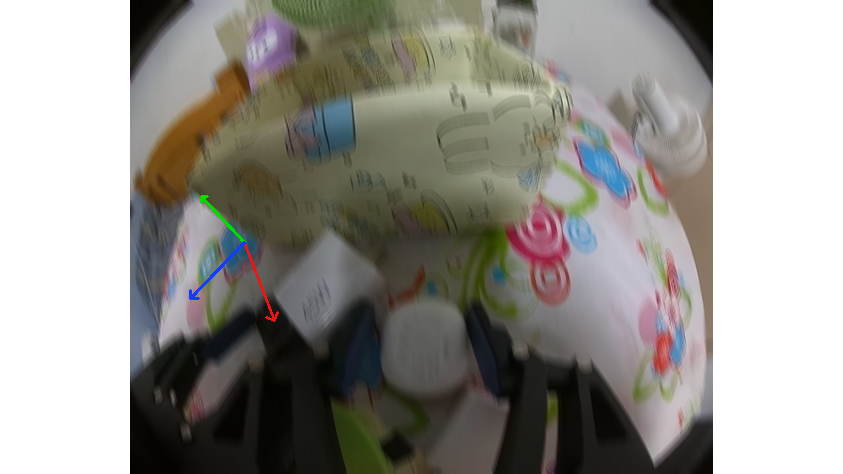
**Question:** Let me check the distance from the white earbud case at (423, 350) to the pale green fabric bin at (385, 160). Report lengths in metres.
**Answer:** I'd say 0.086 meters.

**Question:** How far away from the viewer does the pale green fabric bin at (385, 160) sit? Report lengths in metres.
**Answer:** Estimated at 0.081 meters.

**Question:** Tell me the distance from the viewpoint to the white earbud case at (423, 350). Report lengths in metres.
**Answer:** Approximately 0.100 meters.

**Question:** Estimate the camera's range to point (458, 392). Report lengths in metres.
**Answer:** Close to 0.106 meters.

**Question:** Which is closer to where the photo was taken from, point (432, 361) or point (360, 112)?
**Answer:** Should be point (360, 112).

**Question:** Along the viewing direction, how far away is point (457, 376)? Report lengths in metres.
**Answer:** 0.097 meters from the camera.

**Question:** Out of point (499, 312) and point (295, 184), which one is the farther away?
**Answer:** The farther one is point (499, 312).

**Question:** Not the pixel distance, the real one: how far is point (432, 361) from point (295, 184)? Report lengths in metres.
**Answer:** About 0.104 meters, straight-line.

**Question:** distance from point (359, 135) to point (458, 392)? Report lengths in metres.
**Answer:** My estimate is 0.132 meters.

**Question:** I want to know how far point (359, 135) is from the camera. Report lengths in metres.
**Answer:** It's roughly 0.068 meters from the lens.

